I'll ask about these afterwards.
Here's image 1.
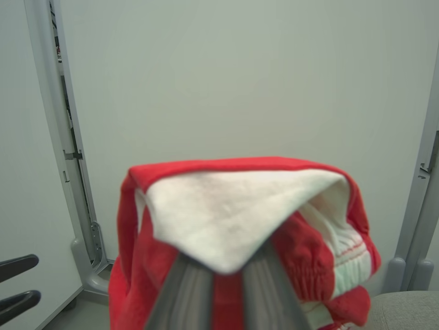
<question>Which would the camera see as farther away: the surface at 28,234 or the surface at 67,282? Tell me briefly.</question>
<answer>The surface at 67,282.</answer>
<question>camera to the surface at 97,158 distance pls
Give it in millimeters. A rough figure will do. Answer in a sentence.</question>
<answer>That's 726 millimetres.</answer>
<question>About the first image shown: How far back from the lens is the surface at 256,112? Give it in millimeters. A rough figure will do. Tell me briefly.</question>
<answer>Roughly 575 millimetres.</answer>
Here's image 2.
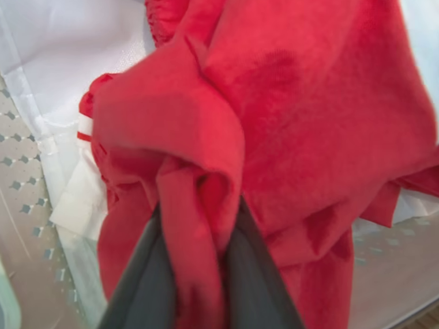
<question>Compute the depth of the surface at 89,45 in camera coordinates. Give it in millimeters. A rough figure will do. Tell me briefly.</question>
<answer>155 millimetres or so.</answer>
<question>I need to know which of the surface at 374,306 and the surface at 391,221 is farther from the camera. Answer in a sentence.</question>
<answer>The surface at 391,221 is further.</answer>
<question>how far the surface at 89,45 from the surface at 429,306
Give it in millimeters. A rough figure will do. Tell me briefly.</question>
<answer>Around 218 millimetres, point to point.</answer>
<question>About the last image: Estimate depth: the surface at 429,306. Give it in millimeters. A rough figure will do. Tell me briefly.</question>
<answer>132 millimetres, roughly.</answer>
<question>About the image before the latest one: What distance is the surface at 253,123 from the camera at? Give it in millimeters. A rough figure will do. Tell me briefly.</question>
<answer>Depth: 584 millimetres.</answer>
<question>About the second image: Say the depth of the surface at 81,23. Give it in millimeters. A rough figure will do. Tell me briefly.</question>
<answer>Depth: 143 millimetres.</answer>
